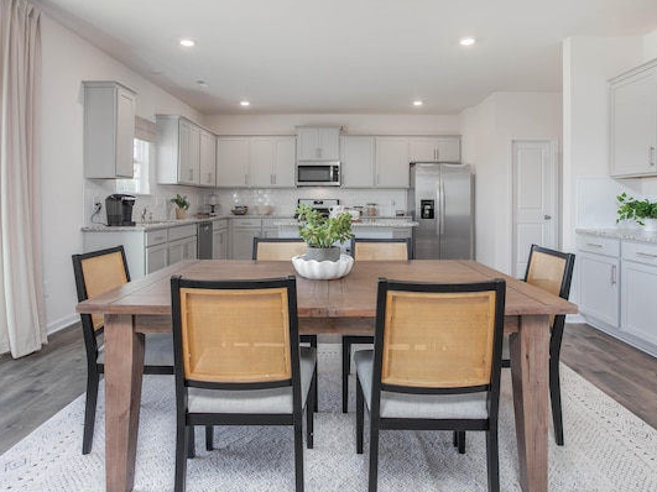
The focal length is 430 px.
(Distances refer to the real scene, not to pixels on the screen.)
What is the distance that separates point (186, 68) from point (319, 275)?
152 inches

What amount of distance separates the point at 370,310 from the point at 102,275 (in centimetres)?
135

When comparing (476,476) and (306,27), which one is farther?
(306,27)

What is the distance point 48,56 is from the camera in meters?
3.58

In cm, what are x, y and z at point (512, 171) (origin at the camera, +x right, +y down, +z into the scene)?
(246, -100, 573)

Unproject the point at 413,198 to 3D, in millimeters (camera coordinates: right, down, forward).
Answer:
(1346, -749, 6797)

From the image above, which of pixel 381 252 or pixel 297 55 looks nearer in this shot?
pixel 381 252

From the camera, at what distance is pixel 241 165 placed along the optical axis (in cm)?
705

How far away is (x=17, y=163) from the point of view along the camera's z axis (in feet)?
10.1

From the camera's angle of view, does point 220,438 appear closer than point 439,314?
No

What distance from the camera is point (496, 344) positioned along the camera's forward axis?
1.35 meters

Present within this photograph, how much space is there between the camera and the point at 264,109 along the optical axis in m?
6.83

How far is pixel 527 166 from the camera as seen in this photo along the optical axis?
5.76 m

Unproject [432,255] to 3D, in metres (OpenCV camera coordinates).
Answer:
(1.58, 0.14, 6.54)

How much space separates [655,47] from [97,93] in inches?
198

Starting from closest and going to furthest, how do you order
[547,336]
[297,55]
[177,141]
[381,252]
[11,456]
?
[547,336], [11,456], [381,252], [297,55], [177,141]

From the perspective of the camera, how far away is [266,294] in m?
1.34

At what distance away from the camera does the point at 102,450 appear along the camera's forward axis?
75.7 inches

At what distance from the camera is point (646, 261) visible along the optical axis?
2991mm

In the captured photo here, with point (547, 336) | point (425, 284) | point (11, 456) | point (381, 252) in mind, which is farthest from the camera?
point (381, 252)

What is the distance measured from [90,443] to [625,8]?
14.8 feet

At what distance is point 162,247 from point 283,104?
311cm

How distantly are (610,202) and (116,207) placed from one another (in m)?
4.64
